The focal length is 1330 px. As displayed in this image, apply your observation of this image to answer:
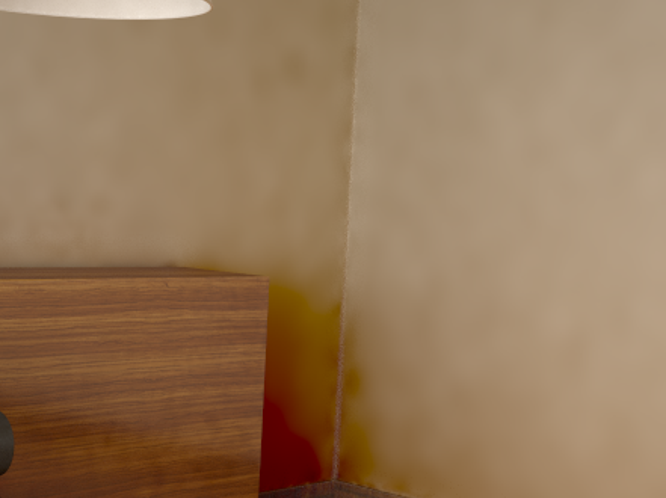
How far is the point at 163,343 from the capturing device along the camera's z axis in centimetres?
383

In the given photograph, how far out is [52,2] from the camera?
6.83 ft

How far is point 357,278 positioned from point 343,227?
7.8 inches

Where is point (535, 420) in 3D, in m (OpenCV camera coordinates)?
(0.67, 0.56, 4.37)

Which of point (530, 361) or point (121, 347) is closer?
point (121, 347)

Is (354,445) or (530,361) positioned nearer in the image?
(530,361)

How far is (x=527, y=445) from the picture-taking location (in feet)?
14.4

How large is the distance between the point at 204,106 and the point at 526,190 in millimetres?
1105

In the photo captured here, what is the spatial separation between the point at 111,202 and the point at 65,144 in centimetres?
25

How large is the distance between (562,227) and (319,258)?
3.25ft

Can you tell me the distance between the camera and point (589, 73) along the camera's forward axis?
13.9ft

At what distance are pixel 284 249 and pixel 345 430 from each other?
741mm

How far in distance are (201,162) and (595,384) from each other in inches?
58.3

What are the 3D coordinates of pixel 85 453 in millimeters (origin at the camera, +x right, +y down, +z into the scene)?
(-669, 553, 3667)

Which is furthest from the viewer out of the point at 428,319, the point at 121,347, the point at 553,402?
the point at 428,319

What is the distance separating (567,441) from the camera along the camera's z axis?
4281 mm

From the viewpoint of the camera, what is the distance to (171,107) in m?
4.35

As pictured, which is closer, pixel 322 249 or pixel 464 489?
pixel 464 489

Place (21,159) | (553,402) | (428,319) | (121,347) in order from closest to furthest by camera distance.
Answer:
(121,347), (21,159), (553,402), (428,319)

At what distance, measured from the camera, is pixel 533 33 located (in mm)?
4380

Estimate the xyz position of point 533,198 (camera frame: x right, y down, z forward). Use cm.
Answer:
(66, -17, 438)

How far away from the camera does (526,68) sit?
440cm

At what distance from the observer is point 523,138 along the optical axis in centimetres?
441
